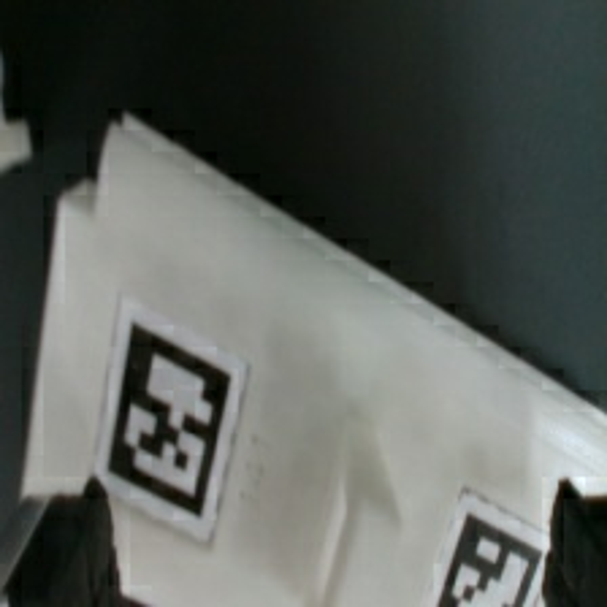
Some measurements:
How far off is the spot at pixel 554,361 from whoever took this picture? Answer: about 10.6 cm
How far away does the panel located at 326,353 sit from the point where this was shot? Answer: about 9.0 cm
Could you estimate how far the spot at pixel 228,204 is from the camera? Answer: about 8.5 cm
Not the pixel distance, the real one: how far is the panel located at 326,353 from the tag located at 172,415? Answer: about 3.4 cm
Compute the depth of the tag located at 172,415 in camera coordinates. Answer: about 9.1 cm
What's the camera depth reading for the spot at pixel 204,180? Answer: about 8.6 cm
